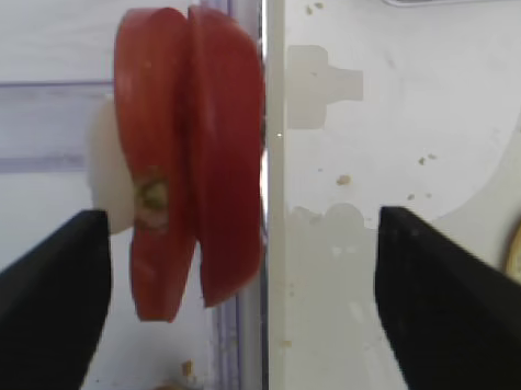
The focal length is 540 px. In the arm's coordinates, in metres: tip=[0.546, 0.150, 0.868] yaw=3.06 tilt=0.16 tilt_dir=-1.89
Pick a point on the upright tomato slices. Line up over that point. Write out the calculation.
Upright tomato slices: pixel (191, 160)
Going straight down, the gripper lands at: (242, 220)
Gap right in the image: about -0.013 m
Gap up in the image: about 0.012 m
Image right, in the arm's axes = (cos(yaw), sin(yaw)) = (cos(3.06), sin(3.06)) = (-0.997, 0.082)
Image up, in the arm's axes = (-sin(yaw), cos(yaw)) = (-0.082, -0.997)
Move = gap right * image right + gap up * image up = -0.013 * (-0.997, 0.082) + 0.012 * (-0.082, -0.997) = (0.012, -0.013) m
New position = tip + move = (0.546, 0.150) + (0.012, -0.013) = (0.558, 0.137) m
Distance to move = sqrt(0.012^2 + (-0.013)^2) = 0.018 m
Lined up to begin with (within 0.02 m)? 0.018 < 0.02, so yes
